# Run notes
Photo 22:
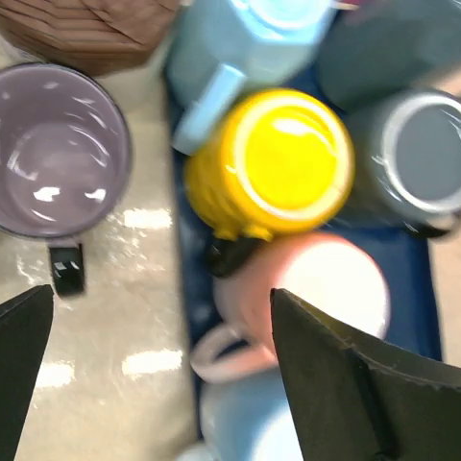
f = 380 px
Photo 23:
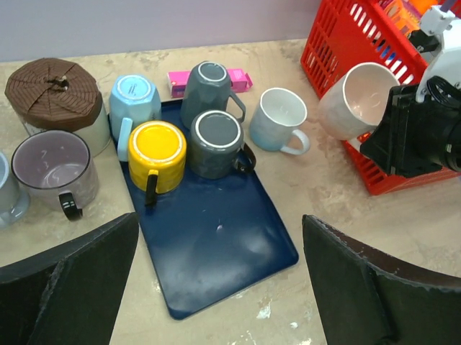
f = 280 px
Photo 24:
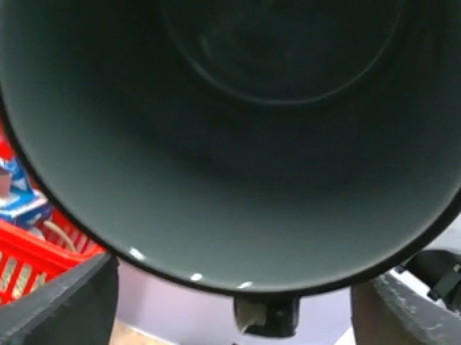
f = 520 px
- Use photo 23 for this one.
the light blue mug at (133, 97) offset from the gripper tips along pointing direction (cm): 26.7
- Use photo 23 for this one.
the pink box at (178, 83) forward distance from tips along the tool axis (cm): 40.7
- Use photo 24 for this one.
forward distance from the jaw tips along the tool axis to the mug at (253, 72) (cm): 5.6
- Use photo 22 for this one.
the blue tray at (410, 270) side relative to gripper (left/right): right
